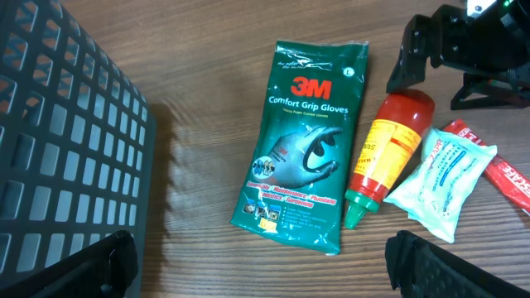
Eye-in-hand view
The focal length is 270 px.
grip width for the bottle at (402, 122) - 5 centimeters
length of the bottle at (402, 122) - 16 centimeters
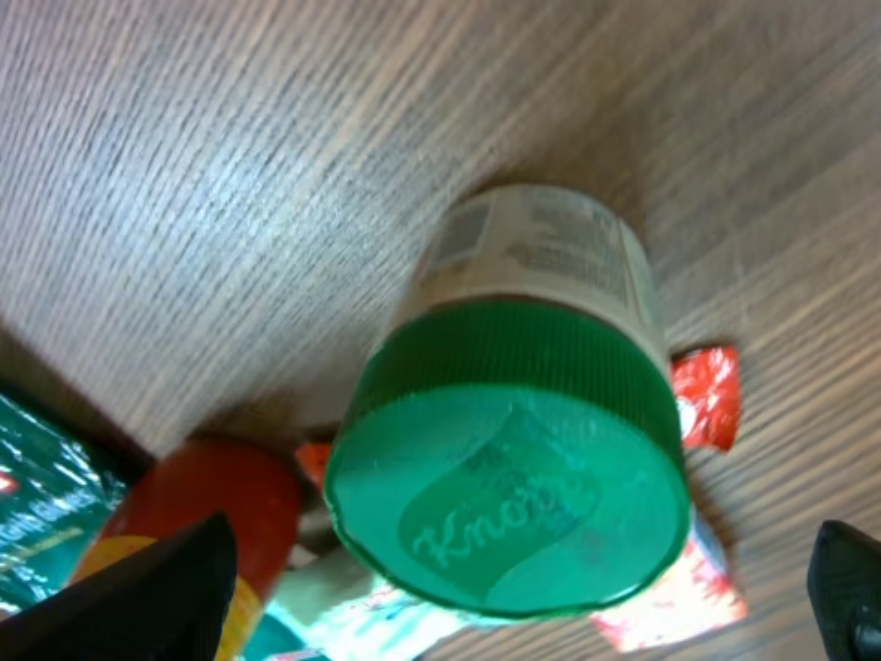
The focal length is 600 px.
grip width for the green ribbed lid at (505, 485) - 6 centimeters
